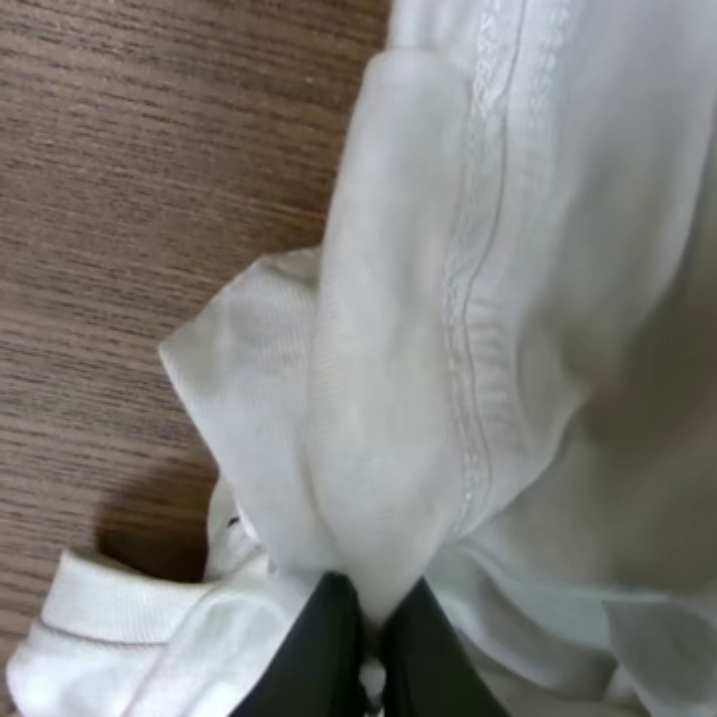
Query: the move, not forward, that aims the claw at the white shirt seen at (638, 299) in centimeters? Number only. Use signs: + is right and down.
Result: [4.3, -3.5]
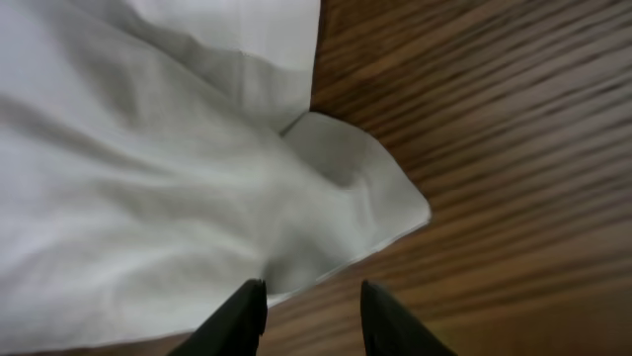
Query: the move, not forward, that aims the claw at the shirt seen at (119, 178) in centimeters? Number only. Use signs: + is right and down.
Result: [-7.8, -1.8]
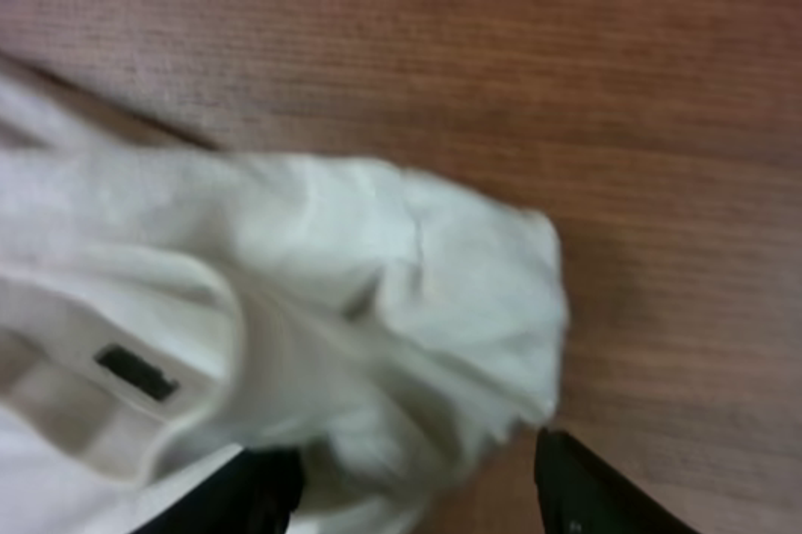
Query: the move, not forward, that aims the claw at the small dark label in centimeters? Number only. Count right and down as positive.
Result: [-5.6, -1.2]
